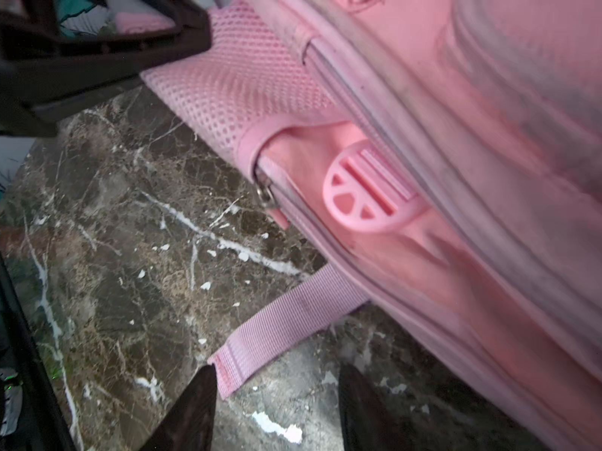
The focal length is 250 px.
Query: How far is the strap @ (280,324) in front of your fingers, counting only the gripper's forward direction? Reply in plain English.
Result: 0.054 m in the pointing direction.
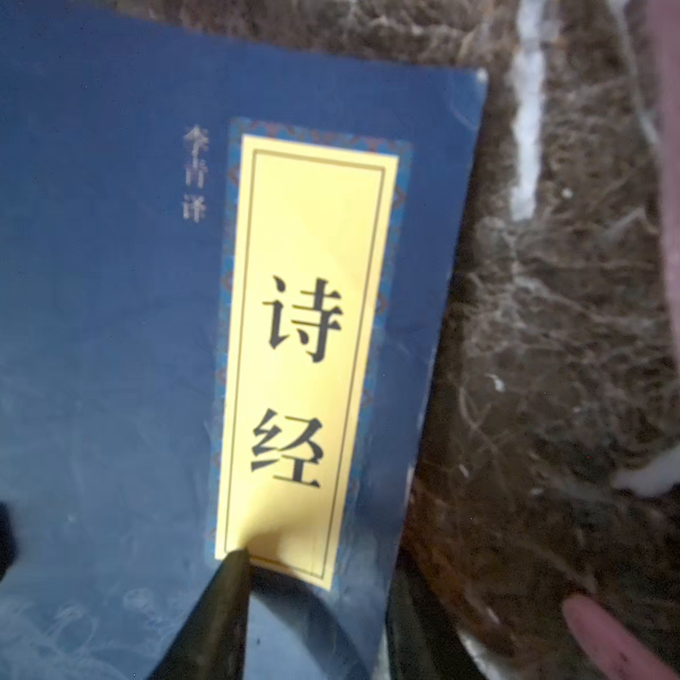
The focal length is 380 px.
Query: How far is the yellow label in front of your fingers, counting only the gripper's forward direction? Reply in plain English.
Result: 0.012 m in the pointing direction.
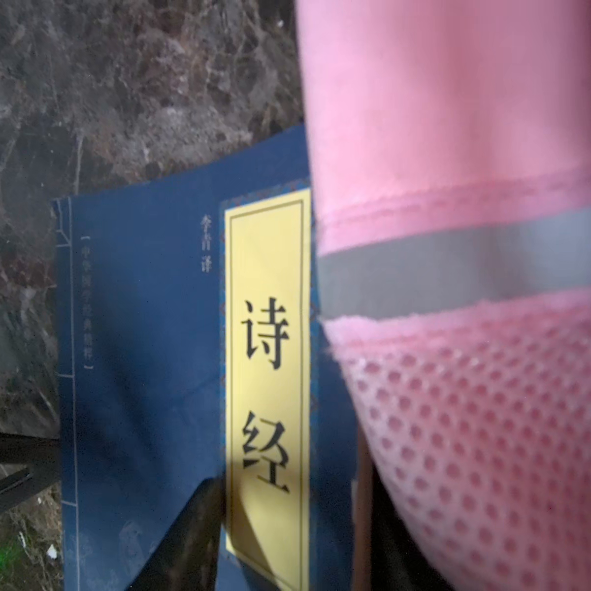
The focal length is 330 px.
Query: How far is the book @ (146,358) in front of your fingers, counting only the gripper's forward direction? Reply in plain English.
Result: 0.034 m in the pointing direction.
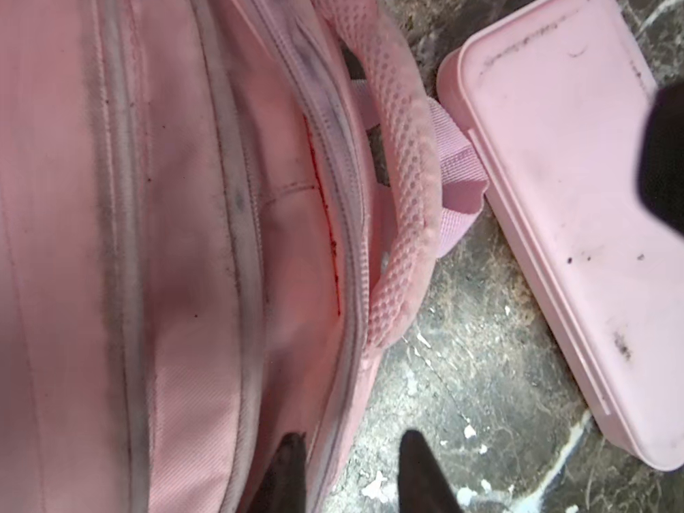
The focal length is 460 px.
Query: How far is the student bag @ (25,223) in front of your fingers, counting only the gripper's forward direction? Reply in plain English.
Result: 0.046 m in the pointing direction.
